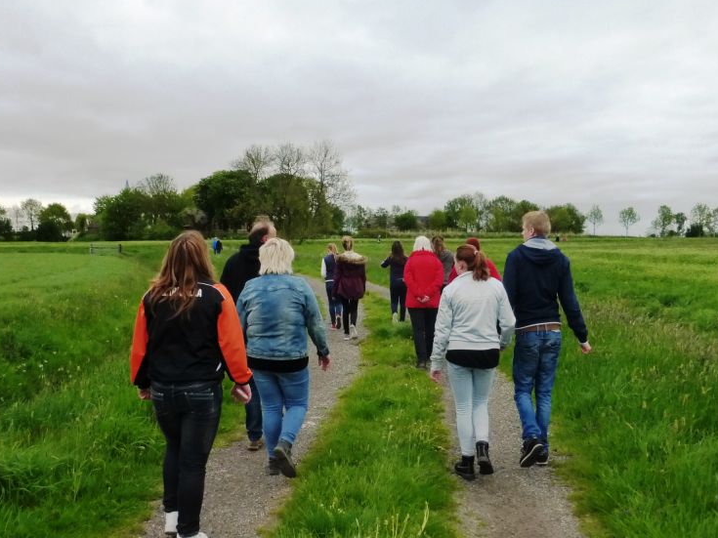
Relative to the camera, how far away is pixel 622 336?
1032 centimetres

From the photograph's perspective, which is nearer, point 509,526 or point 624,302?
point 509,526

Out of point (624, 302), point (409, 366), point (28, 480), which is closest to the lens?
point (28, 480)

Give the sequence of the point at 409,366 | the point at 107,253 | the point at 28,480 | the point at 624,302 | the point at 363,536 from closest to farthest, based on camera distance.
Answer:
the point at 363,536, the point at 28,480, the point at 409,366, the point at 624,302, the point at 107,253

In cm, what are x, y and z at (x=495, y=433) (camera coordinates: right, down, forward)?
(171, 207, 666)

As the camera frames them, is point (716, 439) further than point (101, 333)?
No

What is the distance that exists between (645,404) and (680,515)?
241 centimetres

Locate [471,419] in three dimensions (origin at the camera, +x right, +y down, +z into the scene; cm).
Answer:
(115, 155, 546)

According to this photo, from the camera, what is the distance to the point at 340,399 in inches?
318

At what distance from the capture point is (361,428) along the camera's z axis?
6.51 meters

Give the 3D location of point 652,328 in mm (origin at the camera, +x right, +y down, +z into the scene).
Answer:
(6242, 1286, 11363)

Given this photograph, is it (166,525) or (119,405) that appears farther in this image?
(119,405)

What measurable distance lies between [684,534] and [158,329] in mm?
4150

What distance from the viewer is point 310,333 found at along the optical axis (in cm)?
562

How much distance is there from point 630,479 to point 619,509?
45 centimetres

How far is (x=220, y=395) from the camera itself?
4240 millimetres

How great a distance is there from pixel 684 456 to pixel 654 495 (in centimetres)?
61

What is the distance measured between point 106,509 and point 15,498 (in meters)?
0.75

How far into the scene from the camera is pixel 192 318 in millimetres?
4058

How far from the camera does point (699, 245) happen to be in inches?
2978

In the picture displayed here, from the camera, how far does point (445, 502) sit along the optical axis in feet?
15.5

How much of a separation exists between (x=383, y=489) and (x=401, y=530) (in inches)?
29.0

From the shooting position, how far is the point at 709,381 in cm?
687
